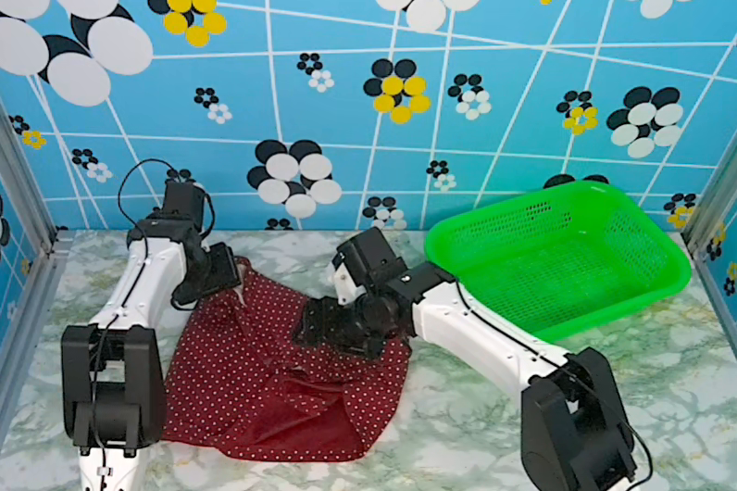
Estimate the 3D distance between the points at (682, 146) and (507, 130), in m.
0.290
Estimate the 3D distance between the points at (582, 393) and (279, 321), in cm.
52.7
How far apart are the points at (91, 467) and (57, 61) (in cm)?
63.0
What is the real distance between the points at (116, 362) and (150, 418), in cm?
7.7
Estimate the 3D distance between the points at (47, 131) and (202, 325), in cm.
40.5
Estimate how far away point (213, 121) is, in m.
1.100
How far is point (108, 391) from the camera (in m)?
0.705
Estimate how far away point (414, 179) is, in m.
1.184
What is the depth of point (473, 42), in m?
0.988
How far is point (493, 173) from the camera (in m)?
1.165
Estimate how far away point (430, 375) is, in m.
1.045
